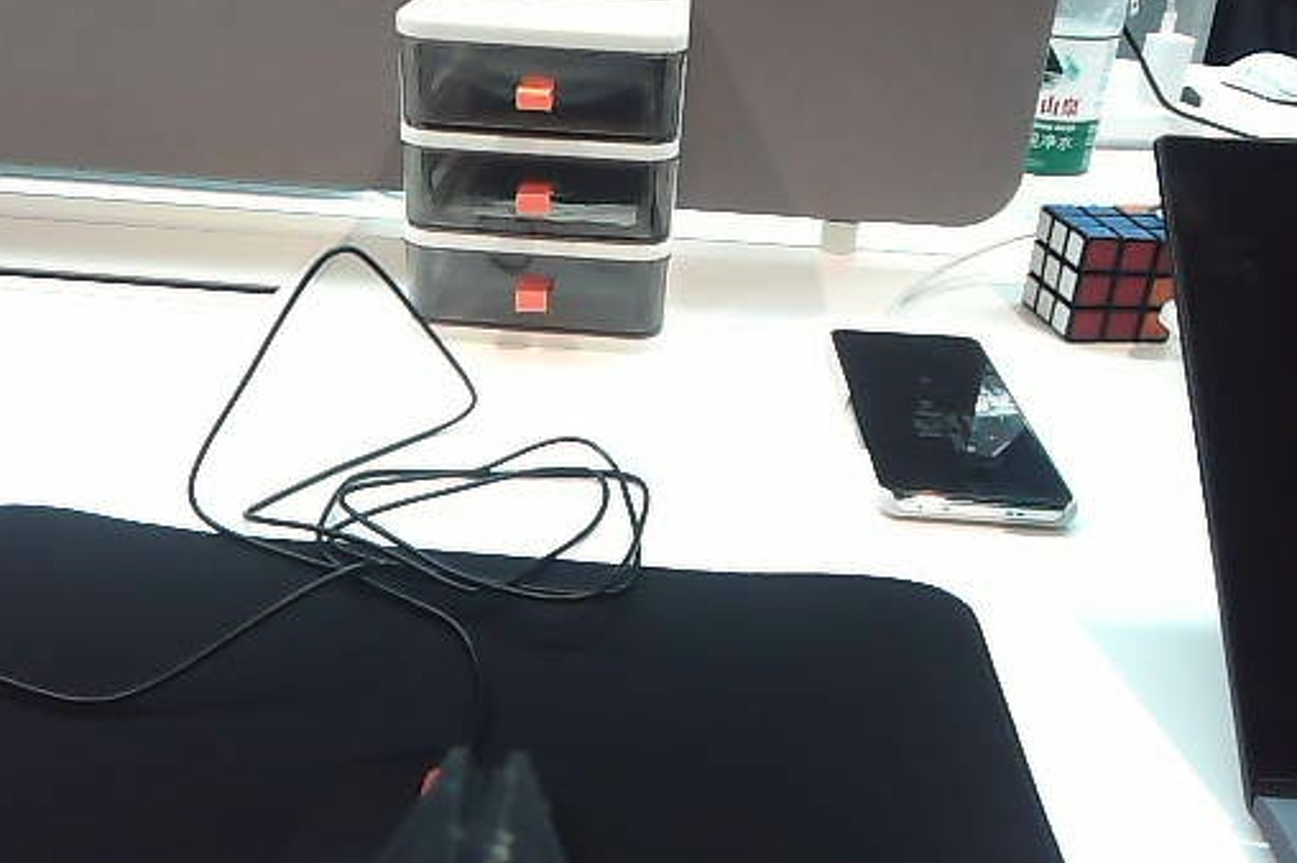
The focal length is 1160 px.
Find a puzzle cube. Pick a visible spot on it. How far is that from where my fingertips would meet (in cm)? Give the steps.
Where the fingertips would meet: pixel (490, 803), depth ≈ 9.6 cm
Puzzle cube: pixel (1099, 277), depth ≈ 58.8 cm
Forward = object depth - fingertip depth = 58.8 - 9.6 = 49.2 cm
Right of the fingertips ≈ 26.1 cm
Down from the fingertips ≈ -7.5 cm
Straight-line distance = √(forward² + right² + down²) = √(49.2² + 26.1² + (-7.5)²) = 56.2 cm
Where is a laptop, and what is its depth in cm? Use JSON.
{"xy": [1285, 228], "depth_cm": 33.3}
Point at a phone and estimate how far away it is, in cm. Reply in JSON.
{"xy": [951, 442], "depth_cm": 48.4}
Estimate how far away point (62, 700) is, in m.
0.33
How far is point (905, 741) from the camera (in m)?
0.33
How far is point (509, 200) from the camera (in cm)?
54.8
